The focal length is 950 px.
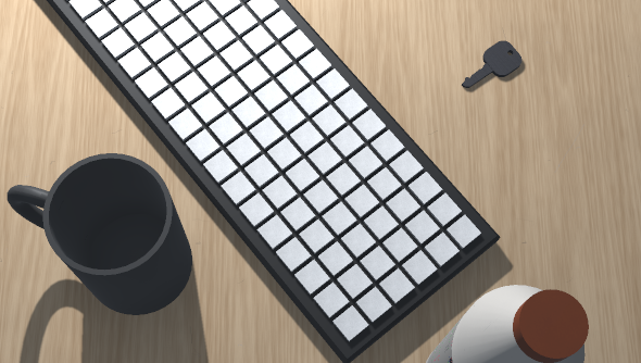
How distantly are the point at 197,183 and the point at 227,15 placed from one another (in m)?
0.122

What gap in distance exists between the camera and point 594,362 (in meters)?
0.599

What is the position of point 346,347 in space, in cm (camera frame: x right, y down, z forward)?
(1.6, 10.3, 58.4)

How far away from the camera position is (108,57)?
645mm

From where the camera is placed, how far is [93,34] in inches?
25.62

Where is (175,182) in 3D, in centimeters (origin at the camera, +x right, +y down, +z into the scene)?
(-9.6, 0.0, 63.2)

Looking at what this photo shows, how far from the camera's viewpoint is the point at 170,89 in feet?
2.084

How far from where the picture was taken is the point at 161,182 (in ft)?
1.703

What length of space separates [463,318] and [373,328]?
0.430ft

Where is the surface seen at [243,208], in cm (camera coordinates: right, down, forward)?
(-4.9, 1.7, 60.9)

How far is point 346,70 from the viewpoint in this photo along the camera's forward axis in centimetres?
64.7

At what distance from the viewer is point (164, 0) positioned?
657 millimetres

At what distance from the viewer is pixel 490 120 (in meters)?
0.653

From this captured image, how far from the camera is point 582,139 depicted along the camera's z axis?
2.131 ft

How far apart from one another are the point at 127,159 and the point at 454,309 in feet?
0.757
